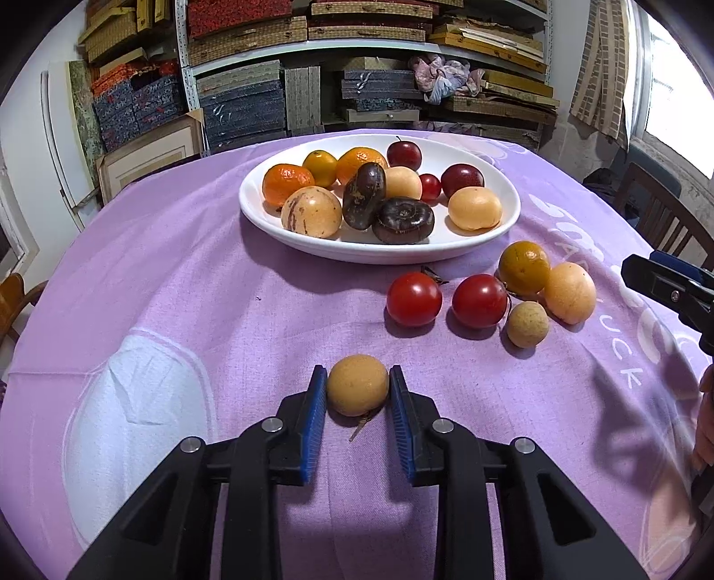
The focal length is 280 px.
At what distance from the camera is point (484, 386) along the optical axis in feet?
0.427

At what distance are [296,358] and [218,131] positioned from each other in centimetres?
136.1

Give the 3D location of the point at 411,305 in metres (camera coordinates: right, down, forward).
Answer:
(0.028, 0.001, 0.143)

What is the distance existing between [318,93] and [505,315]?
52.08 inches

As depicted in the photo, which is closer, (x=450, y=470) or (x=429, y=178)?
(x=450, y=470)

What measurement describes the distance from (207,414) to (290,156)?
0.280m

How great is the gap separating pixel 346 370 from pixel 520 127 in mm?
1690

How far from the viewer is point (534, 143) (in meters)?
1.148

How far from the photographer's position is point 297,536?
84 mm

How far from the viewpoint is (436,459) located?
0.067 meters

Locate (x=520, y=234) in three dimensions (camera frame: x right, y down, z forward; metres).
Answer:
(0.153, -0.066, 0.222)

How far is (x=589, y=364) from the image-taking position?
0.428 ft

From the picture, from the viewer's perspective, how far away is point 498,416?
4.66 inches

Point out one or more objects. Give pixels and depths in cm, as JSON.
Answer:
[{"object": "table", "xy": [222, 303], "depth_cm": 17.2}, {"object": "longan", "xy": [528, 324], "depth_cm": 13.1}]

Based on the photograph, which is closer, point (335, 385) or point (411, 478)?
point (411, 478)

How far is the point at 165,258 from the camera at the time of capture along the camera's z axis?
212mm

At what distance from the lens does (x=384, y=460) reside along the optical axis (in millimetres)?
108

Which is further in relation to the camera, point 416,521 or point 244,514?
point 416,521
